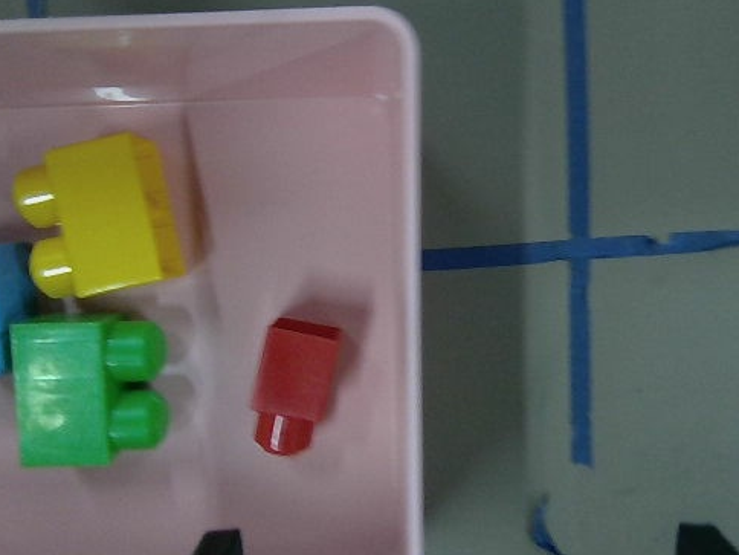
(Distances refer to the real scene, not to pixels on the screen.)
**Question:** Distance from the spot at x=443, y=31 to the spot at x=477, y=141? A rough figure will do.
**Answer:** ~5 centimeters

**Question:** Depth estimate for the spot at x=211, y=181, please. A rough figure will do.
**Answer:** 33 centimeters, roughly.

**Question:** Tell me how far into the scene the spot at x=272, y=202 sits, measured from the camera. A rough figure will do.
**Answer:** That's 33 centimeters.

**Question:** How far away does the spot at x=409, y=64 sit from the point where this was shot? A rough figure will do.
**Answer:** It's about 22 centimeters away.

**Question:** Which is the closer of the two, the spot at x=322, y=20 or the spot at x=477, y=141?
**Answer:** Should be the spot at x=322, y=20.

